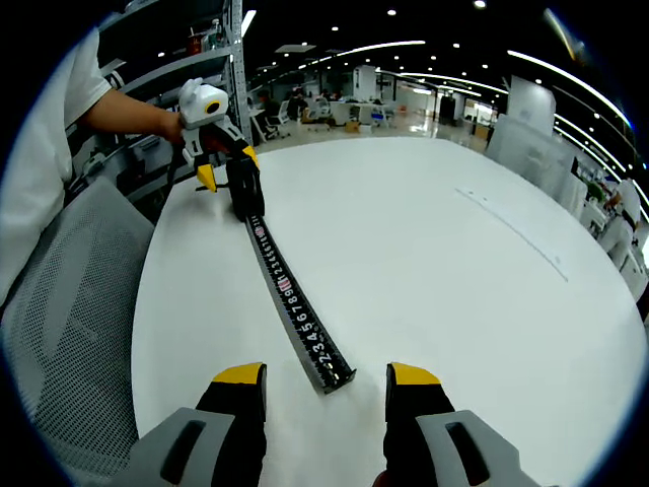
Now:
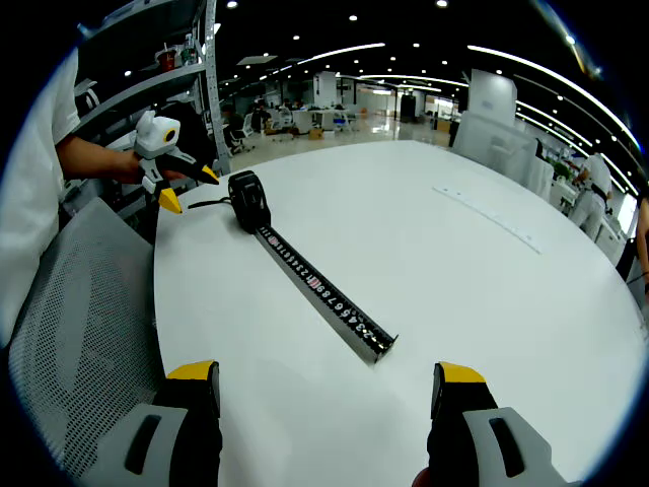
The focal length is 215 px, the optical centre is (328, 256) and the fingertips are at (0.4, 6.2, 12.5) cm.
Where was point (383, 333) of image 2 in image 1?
[342, 361]
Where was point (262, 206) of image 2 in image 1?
[255, 192]
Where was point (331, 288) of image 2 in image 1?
[299, 294]
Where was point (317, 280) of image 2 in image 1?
[288, 282]
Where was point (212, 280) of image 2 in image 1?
[192, 267]
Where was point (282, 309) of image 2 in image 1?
[245, 309]
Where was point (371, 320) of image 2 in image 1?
[332, 341]
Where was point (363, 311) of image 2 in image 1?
[325, 329]
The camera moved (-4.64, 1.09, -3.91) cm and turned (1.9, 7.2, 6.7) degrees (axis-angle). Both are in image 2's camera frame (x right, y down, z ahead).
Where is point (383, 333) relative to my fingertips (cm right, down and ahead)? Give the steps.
Same point in image 1: (342, 361)
Lens distortion: small
Corrected for the turn = (342, 361) rotated by (-1.9, -7.2, -6.7) degrees = (328, 369)
Shift in x = 328 - 383 = -55 px
Pixels from centre = 328 - 328 = 0 px
Depth = (focal length * move right - pixels from centre * move ahead) / shift = (215 * (-4.64) - 0 * (-3.91)) / (-55) = (-997.6 - 0) / (-55) = -997.6 / (-55) = 18.1 cm
Right of the camera ~ 5.0 cm
Down from the camera ~ 6.9 cm
Offset = (right, down, depth) - fingertips = (5.0, 6.9, 18.1) - (0.4, 6.2, 12.5) = (4.6, 0.7, 5.6) cm
Between the fingers? no
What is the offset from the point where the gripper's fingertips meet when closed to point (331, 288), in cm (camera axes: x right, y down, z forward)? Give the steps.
Same point in image 1: (299, 294)
Lens distortion: small
Corrected for the turn = (299, 294) rotated by (-1.9, -7.2, -6.7) degrees = (276, 307)
Shift in x = 276 - 331 = -55 px
Pixels from centre = 276 - 328 = -52 px
Depth = (focal length * move right - pixels from centre * move ahead) / shift = (215 * (-4.64) - (-52) * (-3.91)) / (-55) = (-997.6 - 203.32) / (-55) = -1200.92 / (-55) = 21.8 cm
Right of the camera = (x - centre x) * depth / focal length = (331 - 328) * 21.8 / 215 = 0.3 cm
Down from the camera = (y - centre y) * depth / focal length = (288 - 256) * 21.8 / 215 = 3.2 cm
Offset = (right, down, depth) - fingertips = (0.3, 3.2, 21.8) - (0.4, 6.2, 12.5) = (-0.1, -3.0, 9.3) cm
Between the fingers? no
